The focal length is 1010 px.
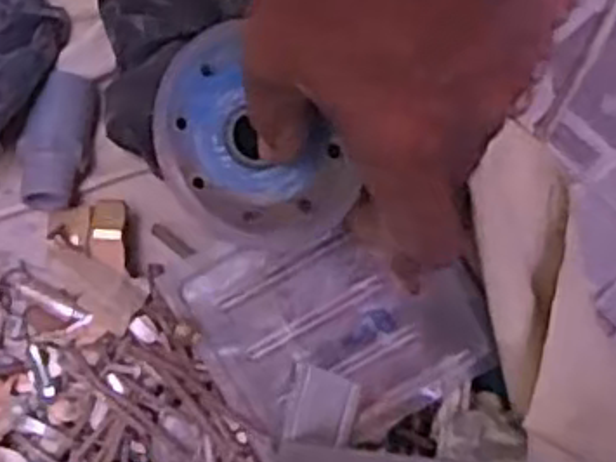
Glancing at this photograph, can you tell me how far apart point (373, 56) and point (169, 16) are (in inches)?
6.16

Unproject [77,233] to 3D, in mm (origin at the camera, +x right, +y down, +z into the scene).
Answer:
(-103, 2, 449)

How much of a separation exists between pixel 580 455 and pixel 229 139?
0.561 feet

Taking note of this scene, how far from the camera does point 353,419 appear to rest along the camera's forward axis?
455 millimetres

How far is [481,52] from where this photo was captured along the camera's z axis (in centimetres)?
33.4

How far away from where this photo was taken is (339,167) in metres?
0.416

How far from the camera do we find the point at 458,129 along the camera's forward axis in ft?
1.111

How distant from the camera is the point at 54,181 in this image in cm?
46.3

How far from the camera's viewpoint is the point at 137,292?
45.1 centimetres

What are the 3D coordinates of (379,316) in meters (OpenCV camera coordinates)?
(0.028, 0.036, 0.463)

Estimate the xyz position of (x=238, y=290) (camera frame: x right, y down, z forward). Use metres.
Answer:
(-0.031, 0.026, 0.452)

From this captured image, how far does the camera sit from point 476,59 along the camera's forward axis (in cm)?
33.2

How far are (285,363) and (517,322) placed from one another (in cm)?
9.9

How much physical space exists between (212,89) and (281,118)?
60 millimetres

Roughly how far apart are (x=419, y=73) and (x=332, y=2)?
0.034 meters

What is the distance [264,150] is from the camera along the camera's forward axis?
0.411m

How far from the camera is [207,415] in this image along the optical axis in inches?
17.68
